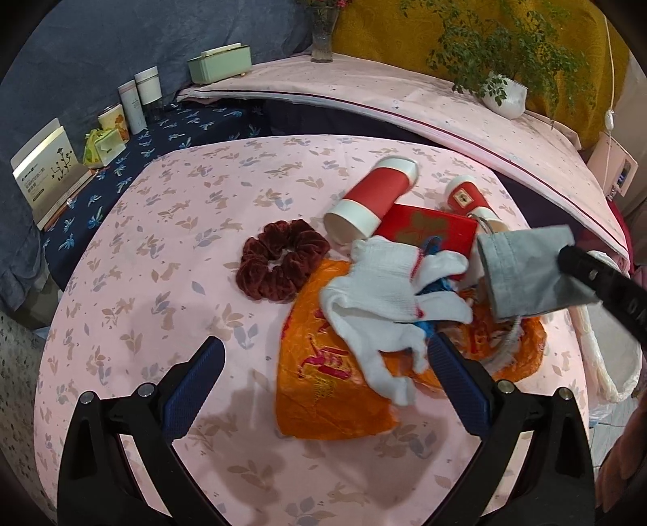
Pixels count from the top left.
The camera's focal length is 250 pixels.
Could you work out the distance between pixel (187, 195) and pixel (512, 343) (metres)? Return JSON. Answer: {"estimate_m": 0.391}
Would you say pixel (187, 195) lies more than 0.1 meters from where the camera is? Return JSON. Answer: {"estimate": true}
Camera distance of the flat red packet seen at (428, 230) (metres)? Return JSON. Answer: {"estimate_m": 0.193}
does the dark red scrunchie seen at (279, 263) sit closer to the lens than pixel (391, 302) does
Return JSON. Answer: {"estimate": false}
